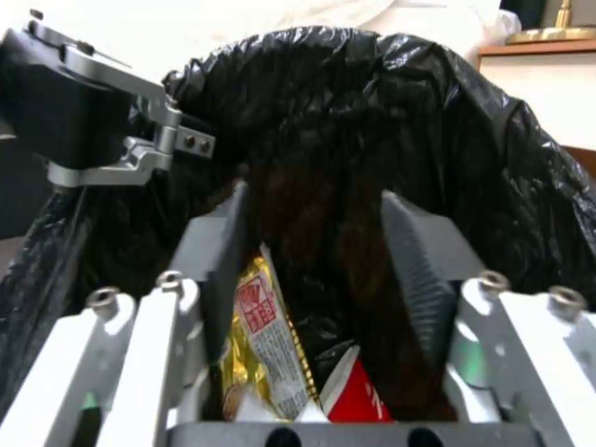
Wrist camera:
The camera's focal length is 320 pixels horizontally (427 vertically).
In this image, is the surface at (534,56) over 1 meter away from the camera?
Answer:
No.
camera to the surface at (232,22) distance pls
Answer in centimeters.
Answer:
48.6 centimeters.
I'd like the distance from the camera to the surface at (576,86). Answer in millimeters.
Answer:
629 millimeters.
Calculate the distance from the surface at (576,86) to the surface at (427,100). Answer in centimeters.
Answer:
69.0 centimeters.
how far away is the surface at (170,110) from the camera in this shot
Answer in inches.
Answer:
6.0 inches.
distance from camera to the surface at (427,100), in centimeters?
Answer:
16.3 centimeters.
